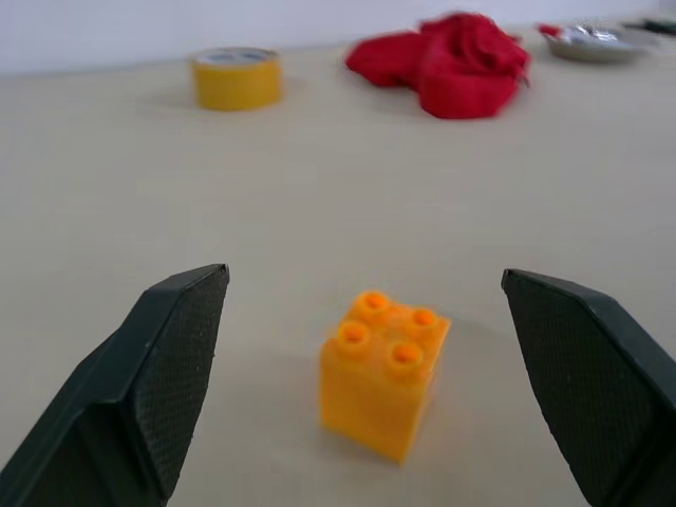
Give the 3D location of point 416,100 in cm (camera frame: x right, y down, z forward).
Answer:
(8.0, -15.8, 42.5)

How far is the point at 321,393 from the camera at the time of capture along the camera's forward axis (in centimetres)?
13.2

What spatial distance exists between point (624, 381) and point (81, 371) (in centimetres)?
8.2

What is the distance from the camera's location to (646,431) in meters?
0.06

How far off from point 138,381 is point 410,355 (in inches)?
3.15

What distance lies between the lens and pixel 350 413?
0.427 feet

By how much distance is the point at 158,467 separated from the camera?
2.49 inches

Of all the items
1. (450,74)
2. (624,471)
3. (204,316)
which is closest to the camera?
(624,471)

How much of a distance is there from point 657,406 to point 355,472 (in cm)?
9.2

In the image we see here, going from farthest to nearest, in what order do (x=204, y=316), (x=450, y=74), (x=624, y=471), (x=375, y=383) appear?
(x=450, y=74) → (x=375, y=383) → (x=204, y=316) → (x=624, y=471)

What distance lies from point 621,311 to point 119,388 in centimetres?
8.1

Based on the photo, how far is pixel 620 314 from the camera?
0.07 meters

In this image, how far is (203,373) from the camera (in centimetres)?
8.3

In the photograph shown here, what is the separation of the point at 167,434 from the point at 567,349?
7.1 centimetres

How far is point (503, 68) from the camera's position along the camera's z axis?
0.39 m

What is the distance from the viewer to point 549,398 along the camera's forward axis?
7.9 centimetres

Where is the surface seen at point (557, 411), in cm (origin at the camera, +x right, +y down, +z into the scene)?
(4.1, 2.9, 7.6)

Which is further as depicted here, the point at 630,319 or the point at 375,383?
the point at 375,383

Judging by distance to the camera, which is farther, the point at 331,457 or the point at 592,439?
the point at 331,457

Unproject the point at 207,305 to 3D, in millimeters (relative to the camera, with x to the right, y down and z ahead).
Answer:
(-27, 11, 88)

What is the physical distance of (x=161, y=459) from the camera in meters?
0.06

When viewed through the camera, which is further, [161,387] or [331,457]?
[331,457]

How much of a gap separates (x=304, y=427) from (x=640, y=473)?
3.82 inches
